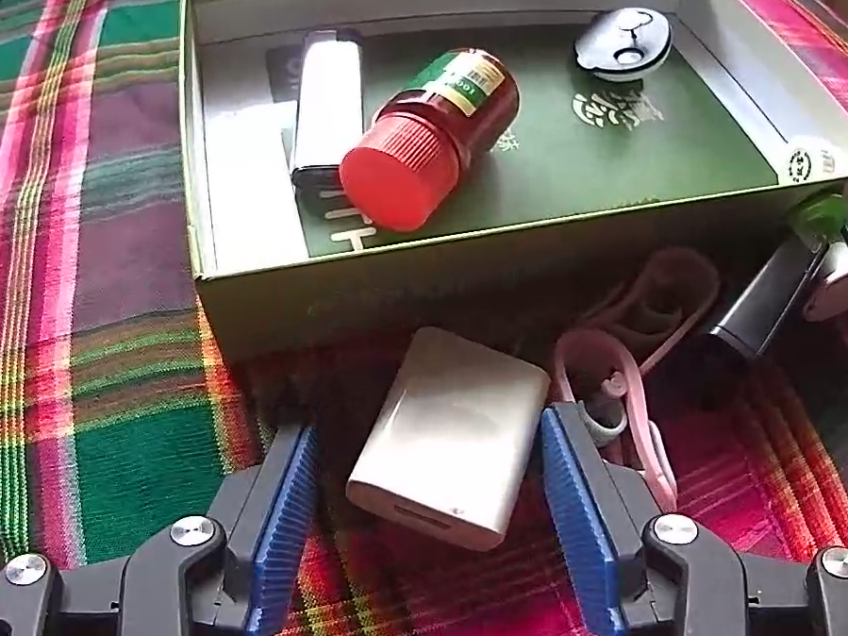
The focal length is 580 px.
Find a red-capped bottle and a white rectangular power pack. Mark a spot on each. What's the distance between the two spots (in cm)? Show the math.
Red-capped bottle: pixel (429, 138), depth: about 14.5 cm
White rectangular power pack: pixel (453, 444), depth: about 11.1 cm
Offset in the image plane: about 6.8 cm
Depth offset = 14.5 - 11.1 = 3.4 cm
Straight-line distance = sqrt(offset in the image plane^2 + depth offset^2) = sqrt(6.8^2 + 3.4^2) = 7.6 cm
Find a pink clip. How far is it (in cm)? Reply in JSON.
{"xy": [618, 411], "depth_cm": 12.5}
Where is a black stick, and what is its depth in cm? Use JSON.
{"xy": [759, 308], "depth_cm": 13.3}
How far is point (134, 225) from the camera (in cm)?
15.6
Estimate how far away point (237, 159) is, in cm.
17.3
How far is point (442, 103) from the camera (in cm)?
15.0
